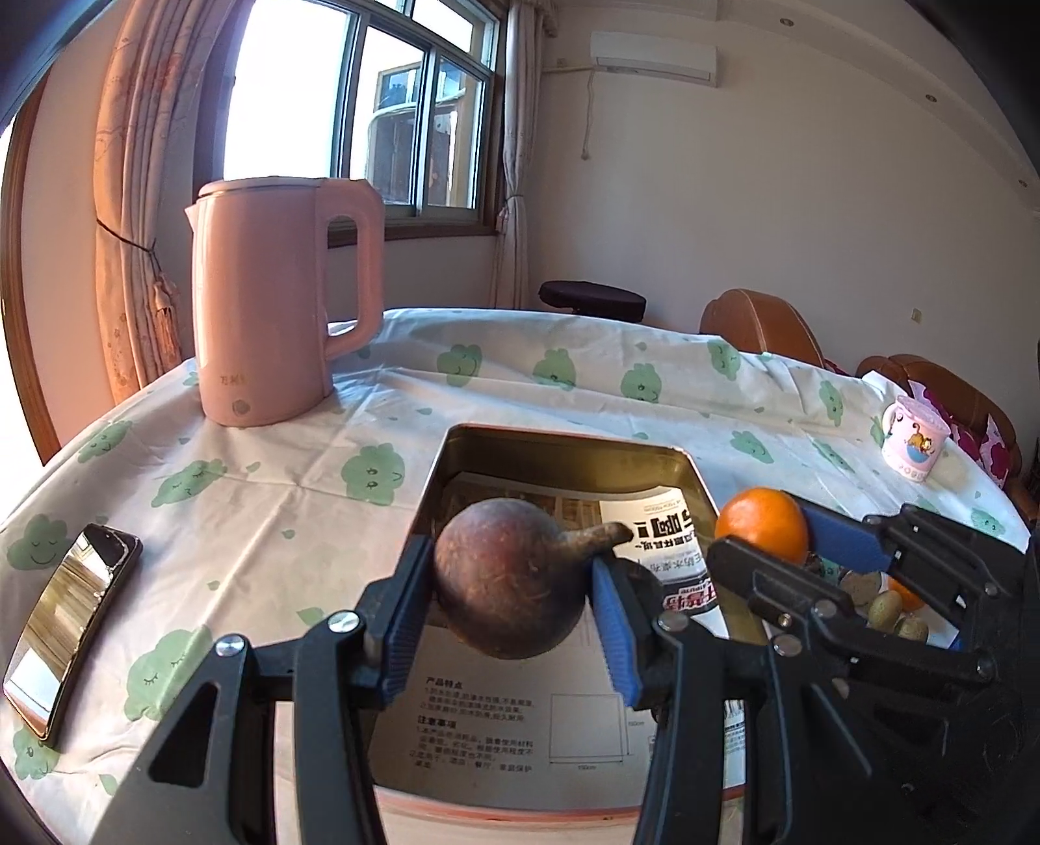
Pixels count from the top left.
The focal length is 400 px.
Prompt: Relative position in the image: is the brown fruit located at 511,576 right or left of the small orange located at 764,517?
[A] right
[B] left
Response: B

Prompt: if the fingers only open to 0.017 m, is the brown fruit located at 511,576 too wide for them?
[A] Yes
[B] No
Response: A

